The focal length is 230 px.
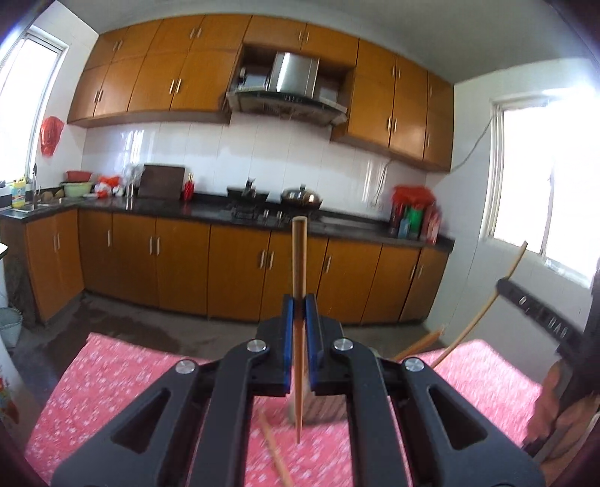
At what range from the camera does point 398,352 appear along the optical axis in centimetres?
147.6

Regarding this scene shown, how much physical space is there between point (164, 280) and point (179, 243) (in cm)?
30.1

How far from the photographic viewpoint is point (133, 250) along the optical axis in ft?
4.157

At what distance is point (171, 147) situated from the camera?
5.392 feet

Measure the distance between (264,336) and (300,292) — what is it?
1.39 inches

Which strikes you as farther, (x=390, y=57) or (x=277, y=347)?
(x=390, y=57)

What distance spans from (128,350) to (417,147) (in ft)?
7.080

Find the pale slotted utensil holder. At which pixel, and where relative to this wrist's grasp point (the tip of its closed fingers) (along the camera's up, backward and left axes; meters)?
[324,408], offset (-0.232, -0.173, -0.042)

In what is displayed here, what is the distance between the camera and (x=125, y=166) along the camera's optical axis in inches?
58.84

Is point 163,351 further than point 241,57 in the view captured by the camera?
No

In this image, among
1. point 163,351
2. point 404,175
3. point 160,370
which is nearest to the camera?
point 160,370

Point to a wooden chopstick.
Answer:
[299, 262]

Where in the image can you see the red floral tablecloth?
(113, 378)

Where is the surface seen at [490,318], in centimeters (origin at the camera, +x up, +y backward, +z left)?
(-55.6, -121.3, -143.7)

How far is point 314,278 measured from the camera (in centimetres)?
154.8

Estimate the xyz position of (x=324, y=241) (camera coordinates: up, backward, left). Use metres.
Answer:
(0.018, -1.492, -0.166)

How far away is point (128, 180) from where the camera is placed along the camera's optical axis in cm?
153.7

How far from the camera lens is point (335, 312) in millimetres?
1661

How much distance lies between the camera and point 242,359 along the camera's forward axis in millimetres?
70

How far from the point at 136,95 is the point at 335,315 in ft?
7.599

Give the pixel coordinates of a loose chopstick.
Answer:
(276, 455)
